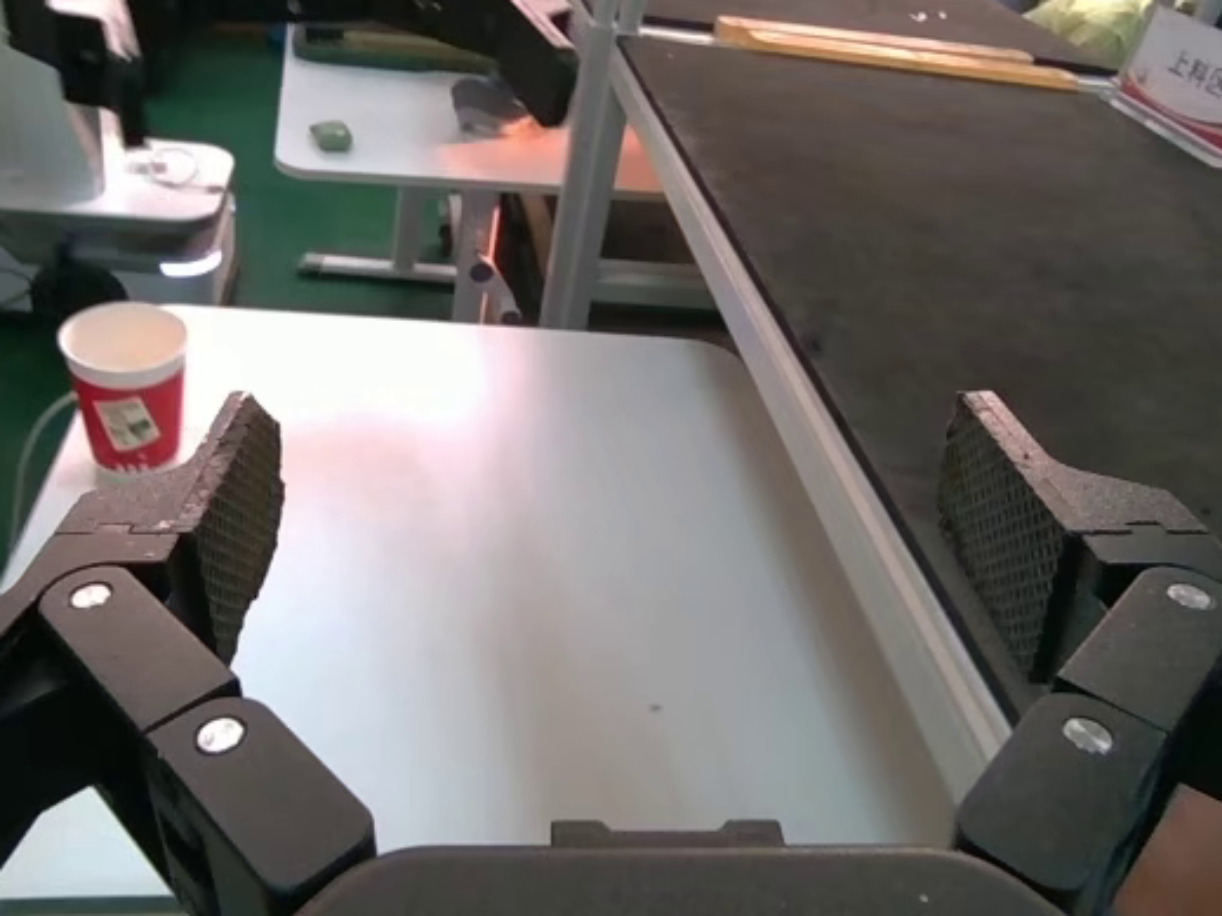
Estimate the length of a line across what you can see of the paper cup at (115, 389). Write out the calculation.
Physical size ≈ 7.0 cm
Edge pixels: (78, 401), (184, 368)
Size in pixels = sqrt((184 - 78)^2 + (401 - 368)^2) = 111 px
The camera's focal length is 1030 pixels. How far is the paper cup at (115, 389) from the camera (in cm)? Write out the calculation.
Distance from the camera = focal length * physical size / size in pixels = 1030 * 7.0 / 111 = 65.0 cm
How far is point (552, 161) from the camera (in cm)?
135.7
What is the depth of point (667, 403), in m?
0.919
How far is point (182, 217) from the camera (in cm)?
194.7
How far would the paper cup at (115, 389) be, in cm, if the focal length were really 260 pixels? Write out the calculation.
Distance from the camera = focal length * physical size / size in pixels = 260 * 7.0 / 111 = 16.4 cm
